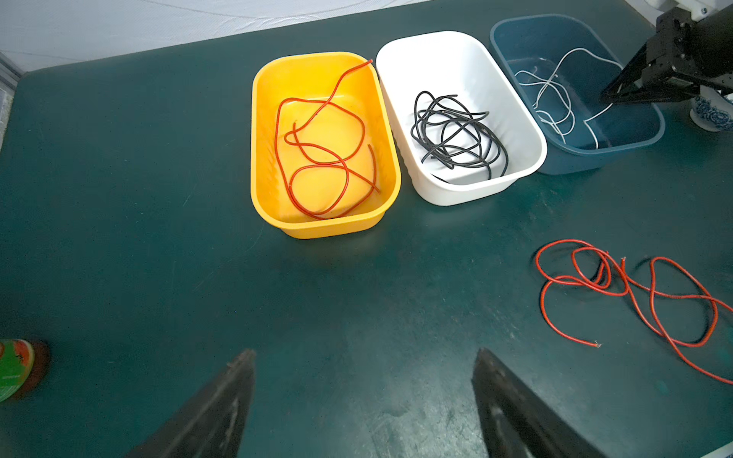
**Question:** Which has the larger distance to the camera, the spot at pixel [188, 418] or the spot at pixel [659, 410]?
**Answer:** The spot at pixel [659, 410]

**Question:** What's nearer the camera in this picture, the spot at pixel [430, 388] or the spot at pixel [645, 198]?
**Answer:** The spot at pixel [430, 388]

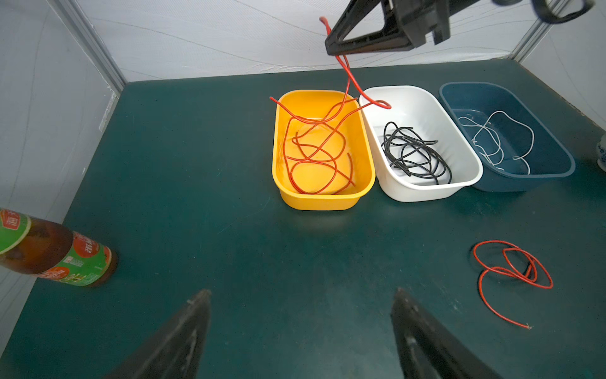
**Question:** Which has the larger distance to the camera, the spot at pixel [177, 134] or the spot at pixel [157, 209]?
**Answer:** The spot at pixel [177, 134]

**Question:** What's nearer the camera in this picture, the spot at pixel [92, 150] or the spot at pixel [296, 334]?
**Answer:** The spot at pixel [296, 334]

